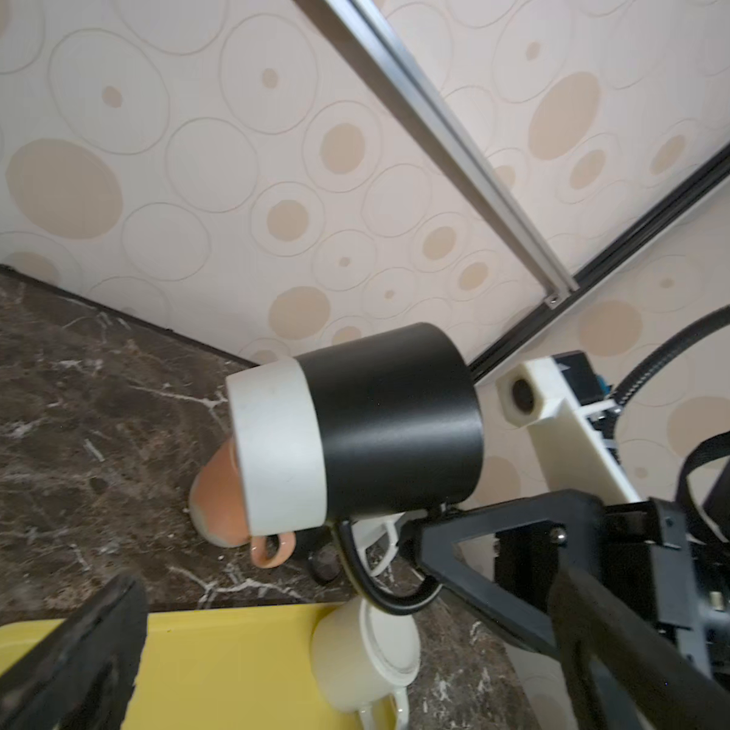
Aligning the TCP with the handle at (396, 604) requires a shift to the right.
The approach-axis offset between the TCP and the handle at (396, 604) is 5.5 cm.
